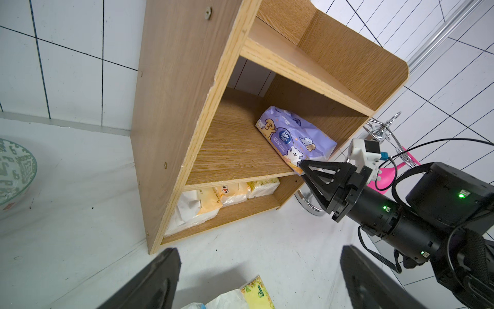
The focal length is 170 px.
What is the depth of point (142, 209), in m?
0.310
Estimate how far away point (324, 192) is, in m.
0.245
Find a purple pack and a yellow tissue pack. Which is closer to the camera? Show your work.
Purple pack: pixel (299, 142), depth ≈ 31.0 cm
Yellow tissue pack: pixel (254, 291), depth ≈ 27.1 cm
Depths: 27.1 < 31.0
Closer to the camera: yellow tissue pack
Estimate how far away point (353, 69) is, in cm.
33.8
